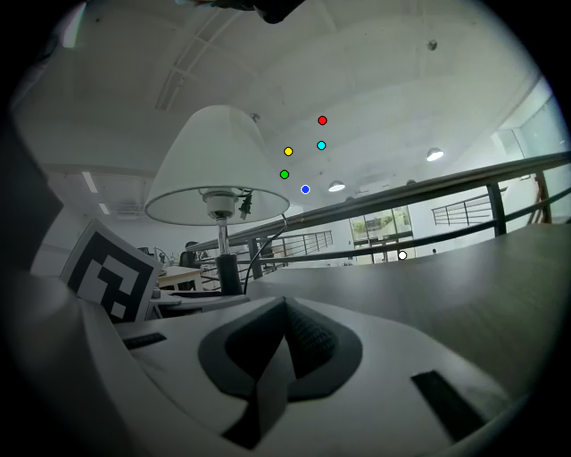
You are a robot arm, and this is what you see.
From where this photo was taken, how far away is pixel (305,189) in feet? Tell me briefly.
Close to 17.0 feet.
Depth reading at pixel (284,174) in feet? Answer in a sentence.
It's 13.4 feet away.
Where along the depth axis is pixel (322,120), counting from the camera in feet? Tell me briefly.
About 8.7 feet.
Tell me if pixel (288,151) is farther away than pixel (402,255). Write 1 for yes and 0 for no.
0
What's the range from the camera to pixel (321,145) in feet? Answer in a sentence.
It's roughly 11.5 feet from the lens.
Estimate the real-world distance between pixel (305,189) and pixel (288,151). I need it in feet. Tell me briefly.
approx 6.1 feet
